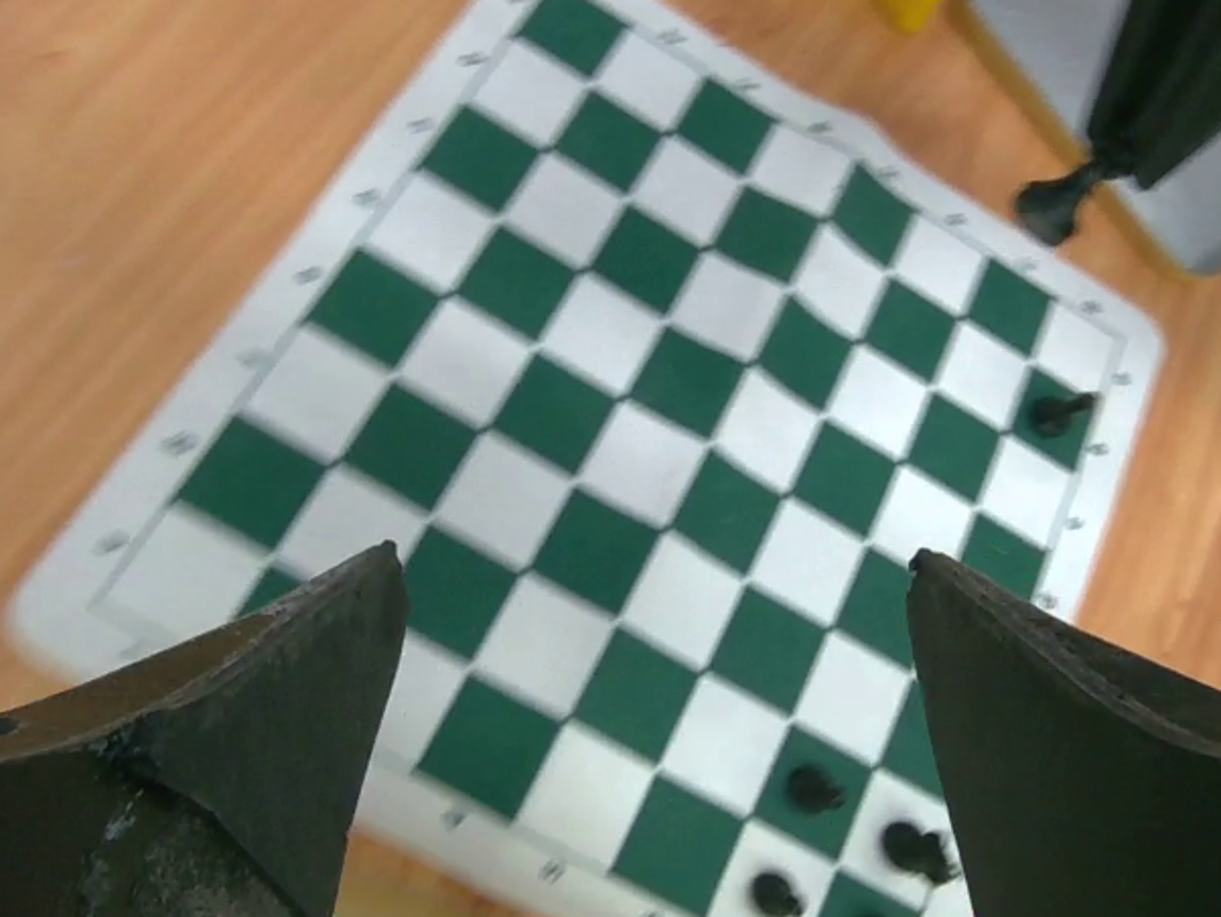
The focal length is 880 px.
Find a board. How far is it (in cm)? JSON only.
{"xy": [639, 354], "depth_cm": 33.5}
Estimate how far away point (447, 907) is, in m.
0.28
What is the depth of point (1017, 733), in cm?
10.4
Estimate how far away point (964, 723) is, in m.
0.12
